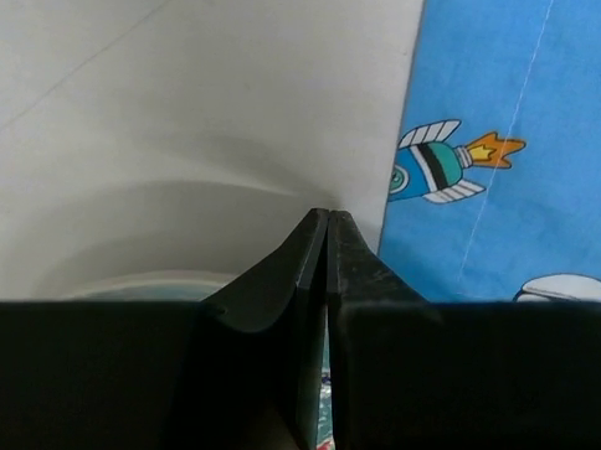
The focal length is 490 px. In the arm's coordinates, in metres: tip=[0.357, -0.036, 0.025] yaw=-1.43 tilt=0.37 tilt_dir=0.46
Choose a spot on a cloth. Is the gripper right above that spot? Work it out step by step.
Cloth: at (570, 171)
Where the gripper would land: (329, 209)
Offset right in the image ≈ 0.069 m
Offset up in the image ≈ 0.021 m
Image right, in the arm's axes = (cos(yaw), sin(yaw)) = (cos(-1.43), sin(-1.43)) = (0.140, -0.990)
Image up, in the arm's axes = (-sin(yaw), cos(yaw)) = (0.990, 0.140)
Move = offset right × image right + offset up × image up = 0.069 × (0.140, -0.990) + 0.021 × (0.990, 0.140) = (0.030, -0.065) m
Target = tip + move = (0.357, -0.036) + (0.030, -0.065) = (0.387, -0.101) m
Distance to move = √(0.030² + (-0.065)²) = 0.072 m
Lined up (within 0.02 m)? 0.072 ≥ 0.02, so no
